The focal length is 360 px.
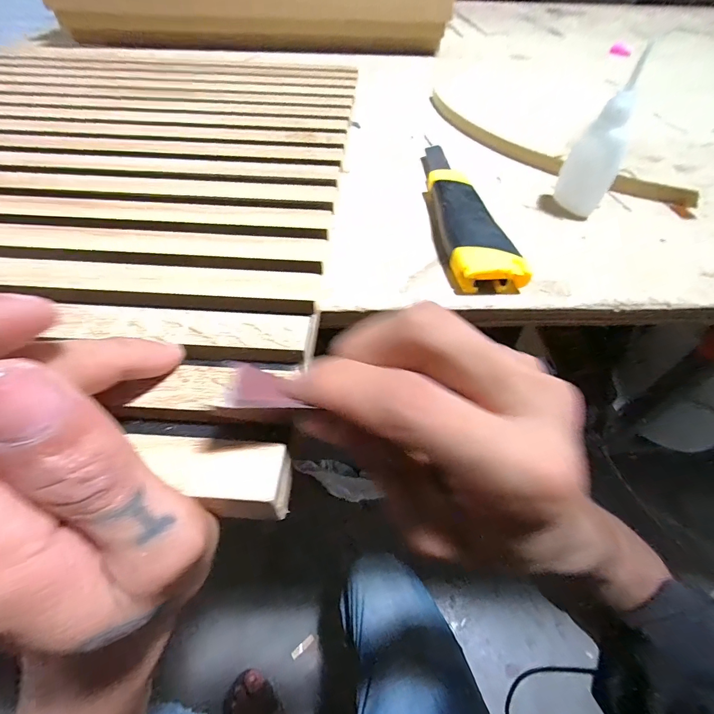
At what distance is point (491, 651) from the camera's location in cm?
74.8

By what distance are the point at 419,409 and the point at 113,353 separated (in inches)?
3.97

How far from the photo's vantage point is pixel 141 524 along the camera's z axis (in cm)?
9.4

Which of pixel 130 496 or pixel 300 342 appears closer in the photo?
pixel 130 496

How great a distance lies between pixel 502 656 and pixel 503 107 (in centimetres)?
96.0

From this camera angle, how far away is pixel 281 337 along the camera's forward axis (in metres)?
0.159

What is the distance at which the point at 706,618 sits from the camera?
23.3 cm

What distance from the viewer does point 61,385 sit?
8.3cm

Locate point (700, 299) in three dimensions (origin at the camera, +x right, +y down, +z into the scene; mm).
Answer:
(198, -33, 210)

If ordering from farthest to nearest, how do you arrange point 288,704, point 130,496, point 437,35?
point 288,704
point 437,35
point 130,496

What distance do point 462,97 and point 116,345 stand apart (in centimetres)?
49.3

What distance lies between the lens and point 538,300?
20.9 centimetres

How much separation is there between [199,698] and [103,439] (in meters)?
0.926

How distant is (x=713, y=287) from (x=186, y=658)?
1.001 m

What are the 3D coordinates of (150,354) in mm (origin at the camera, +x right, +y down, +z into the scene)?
(-75, -1, 132)

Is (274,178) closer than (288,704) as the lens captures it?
Yes

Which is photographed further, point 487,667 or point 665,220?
point 487,667

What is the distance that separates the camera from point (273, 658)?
74.0 centimetres

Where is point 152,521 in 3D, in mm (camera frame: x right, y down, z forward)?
(-54, 43, 96)

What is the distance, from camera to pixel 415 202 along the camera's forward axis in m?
0.277

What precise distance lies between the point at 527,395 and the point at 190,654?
951 mm

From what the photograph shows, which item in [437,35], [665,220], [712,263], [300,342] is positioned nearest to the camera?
[300,342]

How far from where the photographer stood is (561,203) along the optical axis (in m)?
0.277
